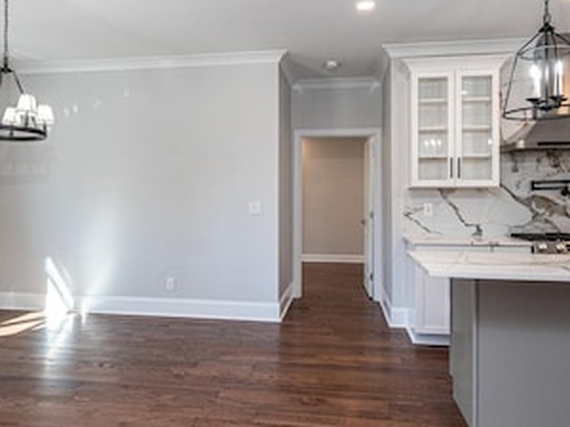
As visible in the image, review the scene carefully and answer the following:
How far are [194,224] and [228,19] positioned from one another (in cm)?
210

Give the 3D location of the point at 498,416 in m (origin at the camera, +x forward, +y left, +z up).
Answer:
(2.53, -1.12, -1.06)

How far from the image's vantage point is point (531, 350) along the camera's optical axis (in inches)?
98.1

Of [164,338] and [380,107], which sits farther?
[380,107]

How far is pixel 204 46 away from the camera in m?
4.36

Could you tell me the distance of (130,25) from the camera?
3769 mm

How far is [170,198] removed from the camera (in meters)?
4.82

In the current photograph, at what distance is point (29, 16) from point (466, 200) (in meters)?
4.17

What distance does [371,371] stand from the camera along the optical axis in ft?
11.4

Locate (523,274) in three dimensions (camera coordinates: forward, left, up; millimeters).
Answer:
(2170, -1077, -270)

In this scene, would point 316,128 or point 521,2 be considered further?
point 316,128

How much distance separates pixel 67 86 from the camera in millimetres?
4872

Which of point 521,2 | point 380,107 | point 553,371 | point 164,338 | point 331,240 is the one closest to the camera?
point 553,371

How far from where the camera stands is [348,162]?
29.4 feet

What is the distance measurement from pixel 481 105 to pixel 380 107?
55.2 inches

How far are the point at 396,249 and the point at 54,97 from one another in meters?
4.00

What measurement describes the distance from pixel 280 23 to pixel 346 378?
2822 mm

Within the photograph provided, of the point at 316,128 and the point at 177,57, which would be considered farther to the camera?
the point at 316,128

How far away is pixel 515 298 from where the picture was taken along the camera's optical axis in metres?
2.46

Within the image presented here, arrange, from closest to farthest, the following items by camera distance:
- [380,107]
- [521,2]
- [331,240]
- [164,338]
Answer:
[521,2] < [164,338] < [380,107] < [331,240]

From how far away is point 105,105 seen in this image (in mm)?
4843

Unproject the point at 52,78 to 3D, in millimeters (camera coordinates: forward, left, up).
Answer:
(4889, 2585, 1502)
